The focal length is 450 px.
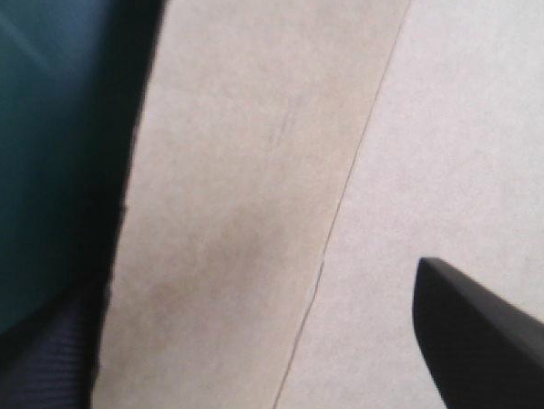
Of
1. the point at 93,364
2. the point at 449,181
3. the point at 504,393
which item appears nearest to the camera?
the point at 504,393

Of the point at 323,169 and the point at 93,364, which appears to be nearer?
the point at 93,364

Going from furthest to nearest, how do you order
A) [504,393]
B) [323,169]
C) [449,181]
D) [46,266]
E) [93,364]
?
[449,181]
[323,169]
[46,266]
[93,364]
[504,393]

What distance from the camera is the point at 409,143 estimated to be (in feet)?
0.580

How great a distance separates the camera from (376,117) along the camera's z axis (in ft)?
0.541

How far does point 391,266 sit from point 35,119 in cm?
14.8

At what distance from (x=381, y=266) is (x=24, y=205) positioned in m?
0.137

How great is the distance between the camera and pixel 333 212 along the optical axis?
17.0cm

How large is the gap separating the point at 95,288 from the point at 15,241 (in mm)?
35

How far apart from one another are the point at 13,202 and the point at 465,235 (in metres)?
0.184

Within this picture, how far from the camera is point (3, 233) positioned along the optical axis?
12.0cm

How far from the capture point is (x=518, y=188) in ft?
0.719

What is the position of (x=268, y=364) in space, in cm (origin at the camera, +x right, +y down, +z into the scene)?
(-0.2, 6.2, 18.1)

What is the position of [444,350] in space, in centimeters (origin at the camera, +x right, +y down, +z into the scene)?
(3.9, 3.3, 10.6)

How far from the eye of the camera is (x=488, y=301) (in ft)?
0.313

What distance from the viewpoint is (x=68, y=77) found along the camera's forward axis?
11.3 cm

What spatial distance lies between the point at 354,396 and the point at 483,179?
0.380 ft

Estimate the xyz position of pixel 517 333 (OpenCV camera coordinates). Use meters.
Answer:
(0.043, 0.023, 0.083)

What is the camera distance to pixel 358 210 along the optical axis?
6.97 inches

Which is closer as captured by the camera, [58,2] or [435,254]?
[58,2]

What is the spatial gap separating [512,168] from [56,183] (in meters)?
0.192

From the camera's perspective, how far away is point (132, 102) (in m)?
0.122

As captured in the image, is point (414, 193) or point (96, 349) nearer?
point (96, 349)
